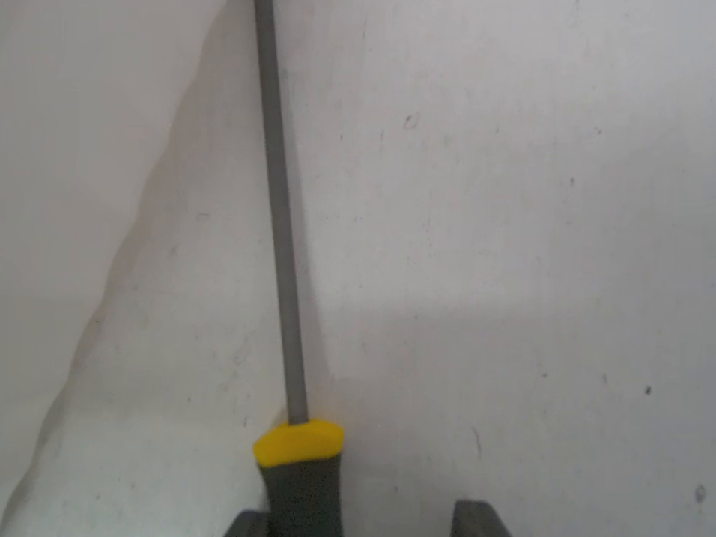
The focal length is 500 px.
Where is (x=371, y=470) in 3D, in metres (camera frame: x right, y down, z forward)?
(0.002, 0.037, 0.103)

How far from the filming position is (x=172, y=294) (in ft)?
0.340

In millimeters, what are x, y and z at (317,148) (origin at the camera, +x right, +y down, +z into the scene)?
(-9, -25, 108)

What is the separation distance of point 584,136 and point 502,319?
0.042 m

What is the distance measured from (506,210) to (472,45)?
36mm

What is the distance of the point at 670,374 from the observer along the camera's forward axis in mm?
108

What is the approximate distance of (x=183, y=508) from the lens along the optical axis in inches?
3.94

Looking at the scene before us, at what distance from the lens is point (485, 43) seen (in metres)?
0.112

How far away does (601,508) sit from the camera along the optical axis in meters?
0.105

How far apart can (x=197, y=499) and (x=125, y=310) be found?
0.038 meters

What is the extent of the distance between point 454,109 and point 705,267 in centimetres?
6.0

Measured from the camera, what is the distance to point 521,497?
104 mm

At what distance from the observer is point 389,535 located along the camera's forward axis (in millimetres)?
102

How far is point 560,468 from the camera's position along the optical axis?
0.105 metres

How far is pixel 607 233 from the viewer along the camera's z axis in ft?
0.359

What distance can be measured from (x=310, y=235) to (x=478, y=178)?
3.8cm

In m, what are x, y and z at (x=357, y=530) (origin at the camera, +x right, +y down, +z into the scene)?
(-0.001, 0.047, 0.102)

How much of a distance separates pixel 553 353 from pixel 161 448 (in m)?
0.081
